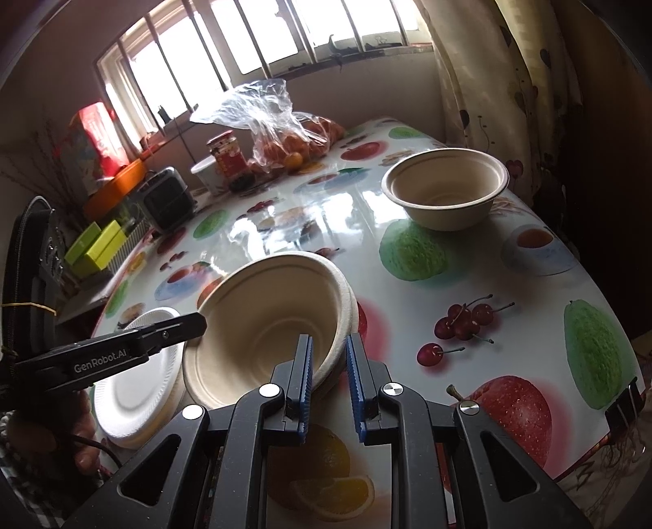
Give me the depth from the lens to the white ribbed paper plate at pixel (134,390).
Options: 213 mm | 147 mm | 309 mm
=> 213 mm
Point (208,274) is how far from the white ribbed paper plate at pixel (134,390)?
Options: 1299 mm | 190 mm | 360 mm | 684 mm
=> 190 mm
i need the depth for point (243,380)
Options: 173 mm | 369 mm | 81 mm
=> 173 mm
